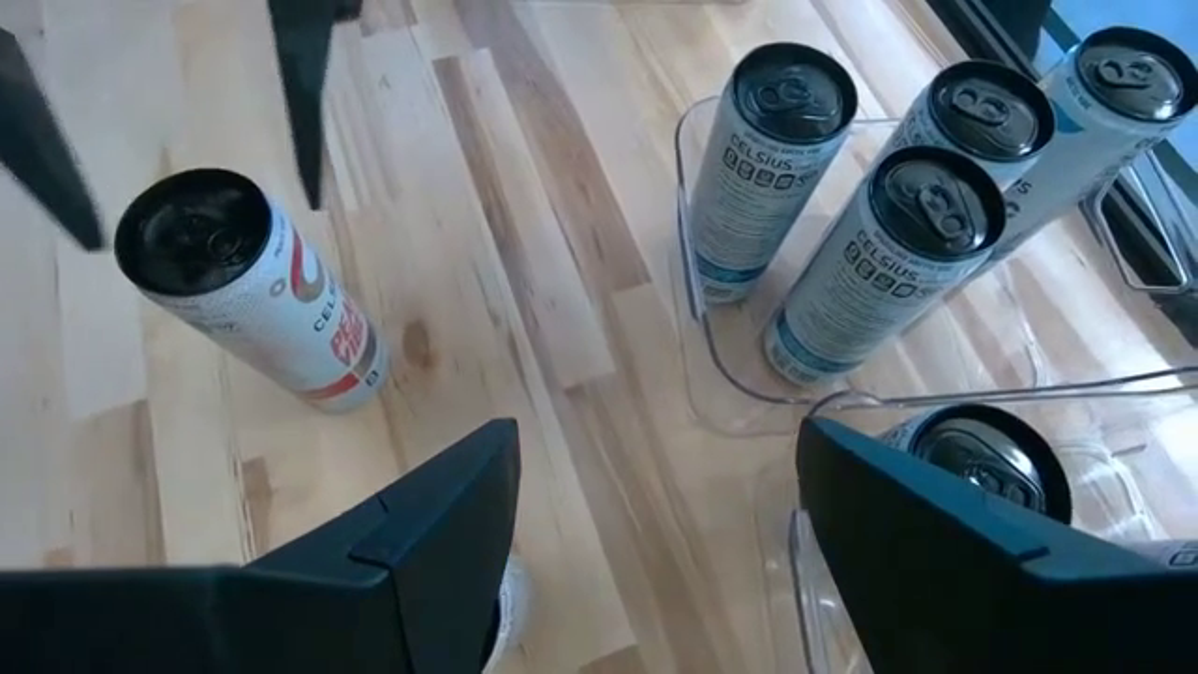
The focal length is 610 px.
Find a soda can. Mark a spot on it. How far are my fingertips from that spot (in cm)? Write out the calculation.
Where the fingertips would meet: at (670, 441), depth ≈ 10.9 cm
Soda can: at (918, 227), depth ≈ 23.3 cm
Ahead = object depth − fingertip depth = 23.3 − 10.9 = 12.4 cm
Right of the fingertips ≈ 10.7 cm
Down from the fingertips ≈ -6.1 cm
Distance = √(ahead² + right² + down²) = √(12.4² + 10.7² + (-6.1)²) = 17.5 cm
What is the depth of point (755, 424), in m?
0.365
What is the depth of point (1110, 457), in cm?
36.7
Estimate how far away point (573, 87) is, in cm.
45.6
